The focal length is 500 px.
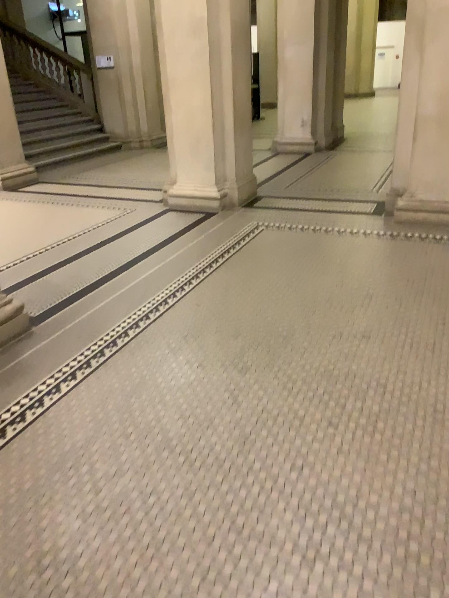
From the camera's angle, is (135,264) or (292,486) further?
(135,264)

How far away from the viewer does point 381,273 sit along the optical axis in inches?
151

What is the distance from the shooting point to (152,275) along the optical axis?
4.03 meters

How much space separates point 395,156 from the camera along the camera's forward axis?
493 centimetres

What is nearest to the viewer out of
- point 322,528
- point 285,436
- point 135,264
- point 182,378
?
point 322,528

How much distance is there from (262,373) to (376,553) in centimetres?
115

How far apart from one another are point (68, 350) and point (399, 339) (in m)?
1.99

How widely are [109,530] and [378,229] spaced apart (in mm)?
3869

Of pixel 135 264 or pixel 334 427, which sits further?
pixel 135 264

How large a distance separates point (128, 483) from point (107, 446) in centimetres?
26

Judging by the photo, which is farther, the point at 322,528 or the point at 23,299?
the point at 23,299

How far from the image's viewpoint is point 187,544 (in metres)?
1.73

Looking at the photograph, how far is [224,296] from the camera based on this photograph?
361 centimetres

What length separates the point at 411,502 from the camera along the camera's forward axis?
73.0 inches

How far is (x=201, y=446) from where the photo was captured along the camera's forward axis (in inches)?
85.7

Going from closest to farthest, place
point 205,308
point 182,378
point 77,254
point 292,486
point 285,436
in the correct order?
point 292,486, point 285,436, point 182,378, point 205,308, point 77,254

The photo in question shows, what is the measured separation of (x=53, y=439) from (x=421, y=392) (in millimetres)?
1775

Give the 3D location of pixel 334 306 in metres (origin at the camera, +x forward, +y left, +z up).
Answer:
(3.37, -0.75, -0.09)

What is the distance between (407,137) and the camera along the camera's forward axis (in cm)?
477

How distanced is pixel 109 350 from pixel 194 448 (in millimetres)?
1051

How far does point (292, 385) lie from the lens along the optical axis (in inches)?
101

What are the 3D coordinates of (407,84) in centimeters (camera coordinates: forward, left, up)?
(459, -170, 193)

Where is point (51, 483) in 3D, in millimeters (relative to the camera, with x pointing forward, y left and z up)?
(2016, 700, -778)
